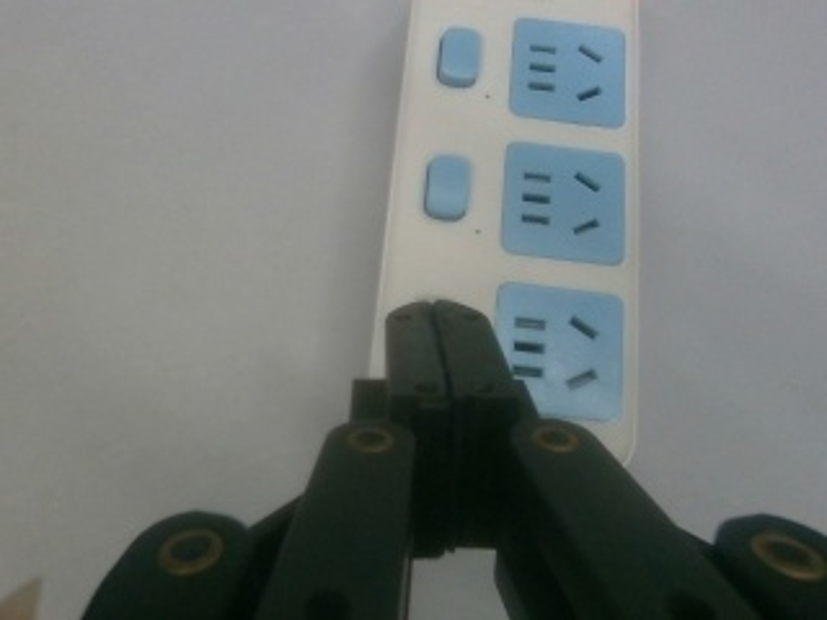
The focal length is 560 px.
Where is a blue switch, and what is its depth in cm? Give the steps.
Location: (448, 169)
Edges: (427, 188), (469, 188)
Size in pixels = 469 - 427 = 42 px
Physical size ~ 1.1 cm
Distance from the camera = focal length * physical size / size in pixels = 560 * 1.1 / 42 = 14.7 cm
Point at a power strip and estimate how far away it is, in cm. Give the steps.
Location: (512, 184)
Edges: (388, 231), (637, 231)
Size in pixels = 637 - 388 = 249 px
Physical size ~ 6.9 cm
Distance from the camera = focal length * physical size / size in pixels = 560 * 6.9 / 249 = 15.5 cm
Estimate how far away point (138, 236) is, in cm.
18.0
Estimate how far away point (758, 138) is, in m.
0.197
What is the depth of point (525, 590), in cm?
6.8
